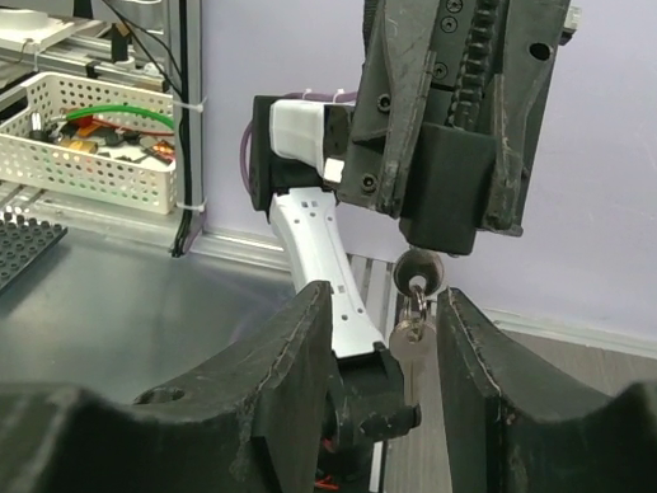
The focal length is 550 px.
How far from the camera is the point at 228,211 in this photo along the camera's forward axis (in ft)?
2.567

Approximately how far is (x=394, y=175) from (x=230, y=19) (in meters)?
0.554

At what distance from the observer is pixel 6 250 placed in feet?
2.283

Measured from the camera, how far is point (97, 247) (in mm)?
751

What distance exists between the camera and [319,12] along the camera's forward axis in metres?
0.595

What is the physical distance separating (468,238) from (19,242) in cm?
70.3

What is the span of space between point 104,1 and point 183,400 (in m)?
0.628

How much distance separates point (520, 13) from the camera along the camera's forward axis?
0.180 meters

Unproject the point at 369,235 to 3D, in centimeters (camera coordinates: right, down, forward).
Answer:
(6.0, -1.6, 78.3)

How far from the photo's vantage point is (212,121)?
701 millimetres

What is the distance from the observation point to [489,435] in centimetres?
6.6

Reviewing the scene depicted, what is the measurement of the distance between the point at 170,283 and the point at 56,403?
70.2cm

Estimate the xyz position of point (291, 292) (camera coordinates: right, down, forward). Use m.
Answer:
(-0.045, 0.060, 0.725)

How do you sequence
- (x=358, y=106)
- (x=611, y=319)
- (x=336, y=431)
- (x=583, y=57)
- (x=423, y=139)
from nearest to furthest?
(x=423, y=139)
(x=358, y=106)
(x=336, y=431)
(x=583, y=57)
(x=611, y=319)

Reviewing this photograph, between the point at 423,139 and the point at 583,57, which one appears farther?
the point at 583,57

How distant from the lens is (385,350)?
1.563 ft

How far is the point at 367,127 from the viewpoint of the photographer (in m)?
0.200

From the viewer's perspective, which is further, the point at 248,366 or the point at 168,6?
the point at 168,6

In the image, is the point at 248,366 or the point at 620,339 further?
the point at 620,339

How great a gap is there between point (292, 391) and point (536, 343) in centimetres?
68.3

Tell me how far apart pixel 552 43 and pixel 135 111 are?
881mm

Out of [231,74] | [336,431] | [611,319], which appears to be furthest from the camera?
[611,319]

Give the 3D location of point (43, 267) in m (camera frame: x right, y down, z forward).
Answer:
(-0.342, 0.025, 0.710)
